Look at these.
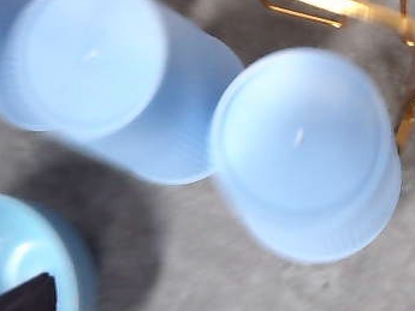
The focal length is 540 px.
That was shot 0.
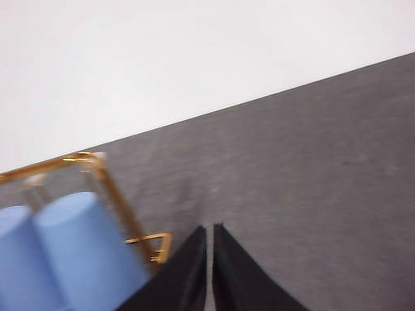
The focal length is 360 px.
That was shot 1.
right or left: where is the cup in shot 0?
right
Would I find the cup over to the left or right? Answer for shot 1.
left
